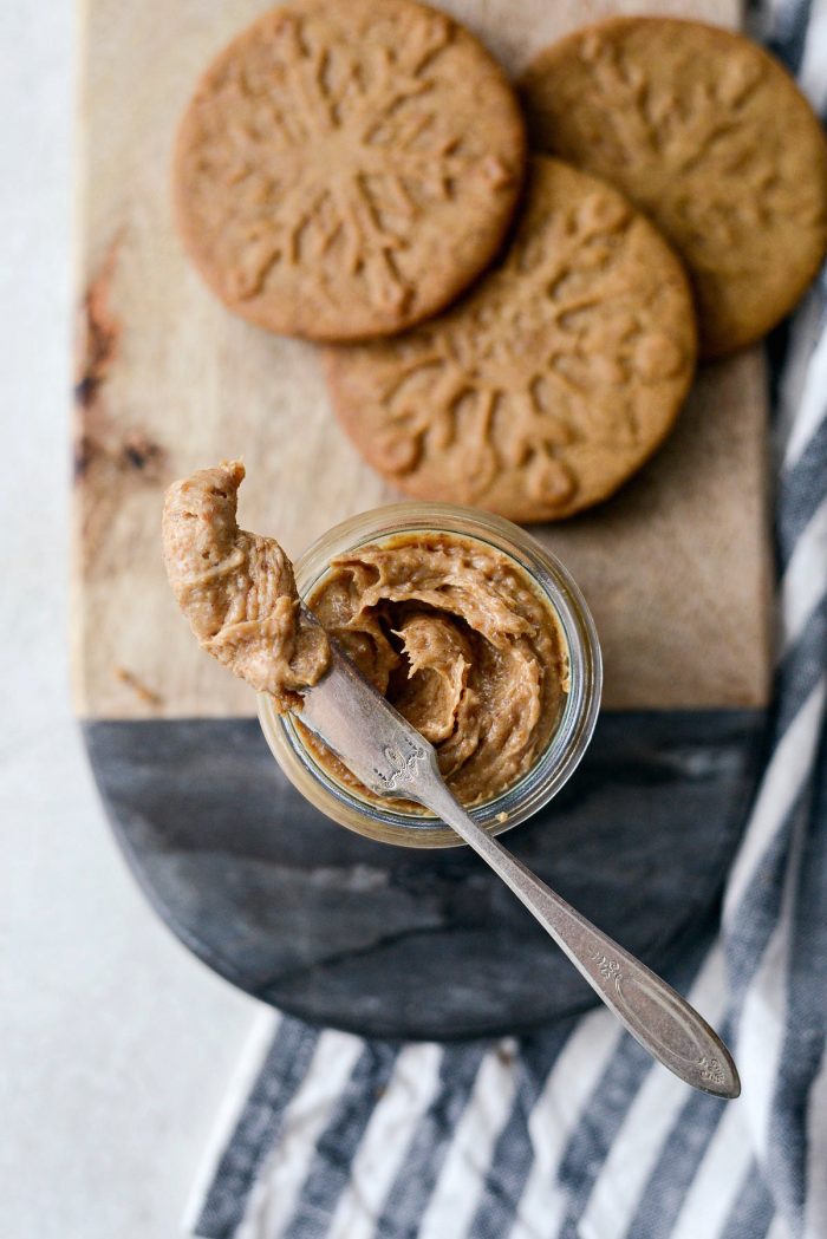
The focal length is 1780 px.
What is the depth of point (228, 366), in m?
0.417
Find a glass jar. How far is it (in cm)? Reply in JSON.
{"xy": [560, 736], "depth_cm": 36.1}
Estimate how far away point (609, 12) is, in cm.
41.8
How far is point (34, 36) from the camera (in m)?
0.466
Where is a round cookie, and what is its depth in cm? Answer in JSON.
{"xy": [534, 364], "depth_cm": 40.4}
